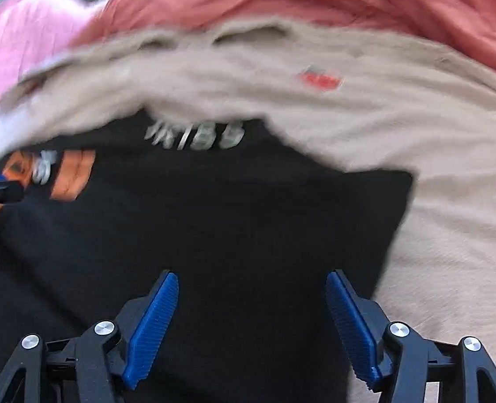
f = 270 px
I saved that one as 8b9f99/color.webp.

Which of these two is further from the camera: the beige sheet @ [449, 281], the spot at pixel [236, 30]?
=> spot at pixel [236, 30]
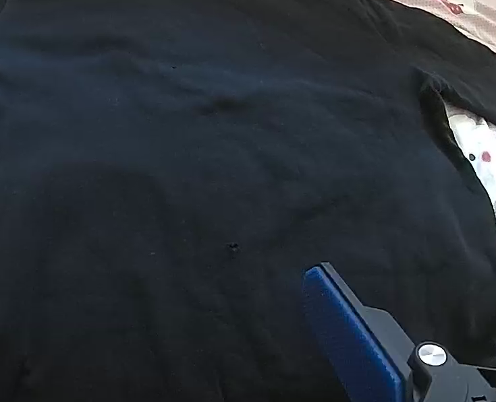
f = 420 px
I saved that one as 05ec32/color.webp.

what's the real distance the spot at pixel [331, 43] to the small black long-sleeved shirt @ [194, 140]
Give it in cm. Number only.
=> 17.9
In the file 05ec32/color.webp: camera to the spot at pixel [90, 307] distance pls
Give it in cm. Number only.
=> 20.4
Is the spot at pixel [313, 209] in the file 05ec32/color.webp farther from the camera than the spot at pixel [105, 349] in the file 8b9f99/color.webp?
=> Yes.
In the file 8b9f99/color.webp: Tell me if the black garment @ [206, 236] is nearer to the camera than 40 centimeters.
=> Yes.
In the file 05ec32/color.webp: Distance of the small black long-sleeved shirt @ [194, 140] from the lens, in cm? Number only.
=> 26.6
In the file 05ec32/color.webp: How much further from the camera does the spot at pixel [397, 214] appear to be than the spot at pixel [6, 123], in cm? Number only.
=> 5.9
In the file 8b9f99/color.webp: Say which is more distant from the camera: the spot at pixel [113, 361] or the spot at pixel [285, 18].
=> spot at pixel [285, 18]
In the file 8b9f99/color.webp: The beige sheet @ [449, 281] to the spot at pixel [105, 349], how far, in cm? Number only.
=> 18.7
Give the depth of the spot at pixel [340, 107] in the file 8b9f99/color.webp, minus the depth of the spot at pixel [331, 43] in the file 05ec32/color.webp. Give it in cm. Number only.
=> -9.8
